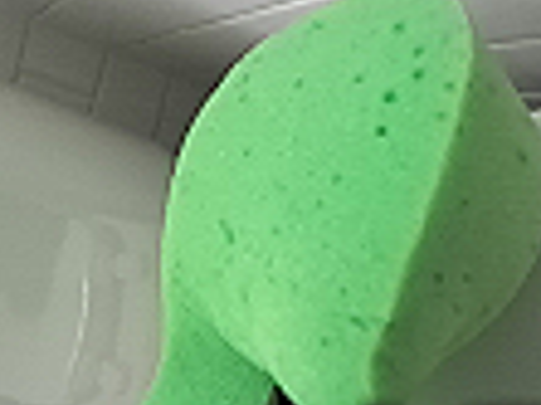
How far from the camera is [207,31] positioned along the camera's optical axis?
331 mm

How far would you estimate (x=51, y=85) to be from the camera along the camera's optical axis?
43.1 cm

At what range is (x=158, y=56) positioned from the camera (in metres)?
0.429

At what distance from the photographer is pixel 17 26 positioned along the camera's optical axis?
401 millimetres

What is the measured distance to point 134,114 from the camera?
0.489 m

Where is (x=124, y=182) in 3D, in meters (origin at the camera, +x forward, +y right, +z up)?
(0.326, -0.115, 0.015)

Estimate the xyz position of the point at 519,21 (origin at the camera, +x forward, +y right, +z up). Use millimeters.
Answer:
(204, 114, 83)

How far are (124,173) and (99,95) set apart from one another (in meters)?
0.180

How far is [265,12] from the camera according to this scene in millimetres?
276

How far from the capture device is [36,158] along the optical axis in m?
0.283

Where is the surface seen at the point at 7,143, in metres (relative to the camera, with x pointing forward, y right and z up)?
(0.273, -0.176, 0.039)

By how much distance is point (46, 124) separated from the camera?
30.3cm

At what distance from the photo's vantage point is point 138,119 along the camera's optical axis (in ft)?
1.619
